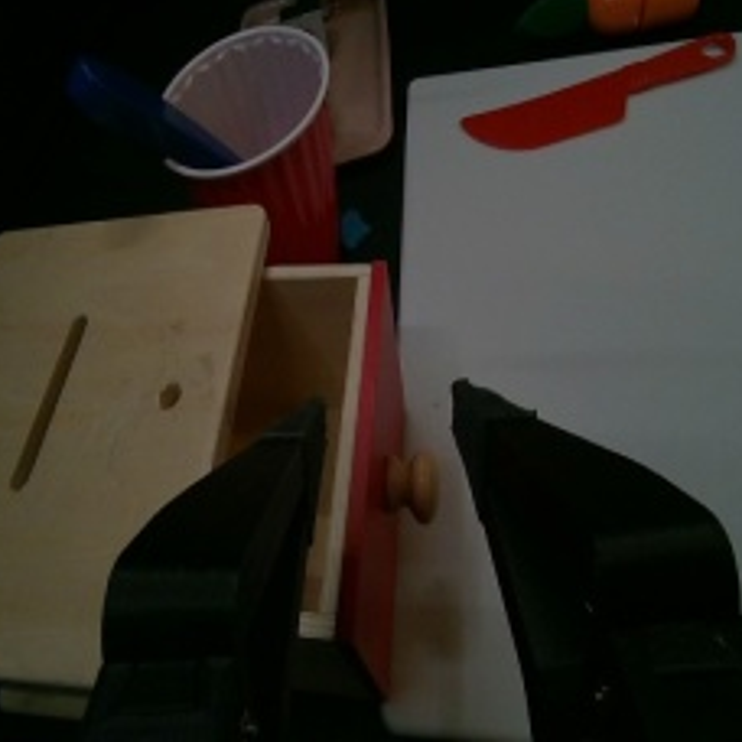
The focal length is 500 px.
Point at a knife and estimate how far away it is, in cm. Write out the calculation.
Location: (593, 105)
Edge pixels: (480, 140), (733, 55)
Apparent size = √((733 − 480)² + (140 − 55)²) = 267 px
True size ≈ 17.5 cm
Distance = focal length × true size / apparent size = 500 × 17.5 / 267 = 32.8 cm
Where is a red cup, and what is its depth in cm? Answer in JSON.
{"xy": [261, 92], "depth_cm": 29.5}
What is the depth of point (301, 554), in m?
0.119
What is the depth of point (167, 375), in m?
0.180
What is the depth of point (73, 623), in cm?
14.6
